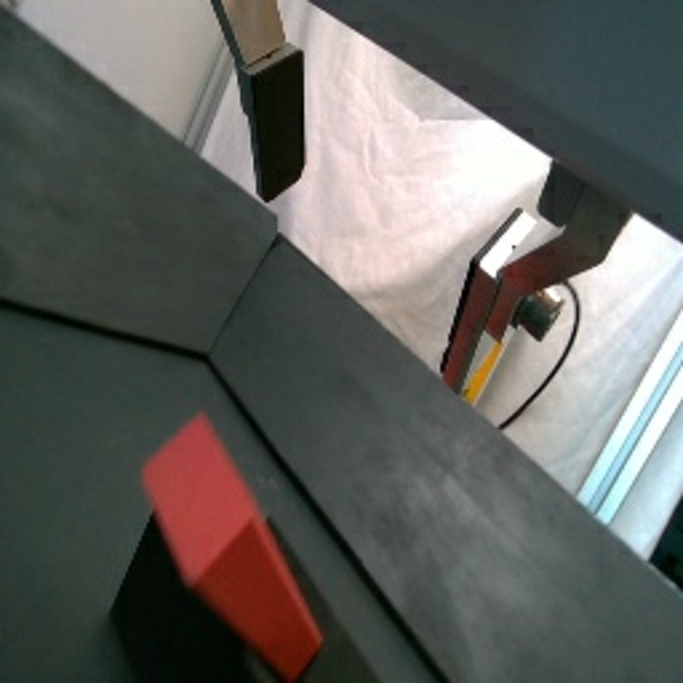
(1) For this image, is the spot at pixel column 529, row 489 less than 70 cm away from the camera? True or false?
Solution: True
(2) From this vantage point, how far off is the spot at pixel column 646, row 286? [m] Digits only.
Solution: 0.507
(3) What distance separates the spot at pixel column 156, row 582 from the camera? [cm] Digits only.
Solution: 20.2
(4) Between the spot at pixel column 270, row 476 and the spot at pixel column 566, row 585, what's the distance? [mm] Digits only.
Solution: 288
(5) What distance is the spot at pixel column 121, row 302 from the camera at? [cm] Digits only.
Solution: 44.0
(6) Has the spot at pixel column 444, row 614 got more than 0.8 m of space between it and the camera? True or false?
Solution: False
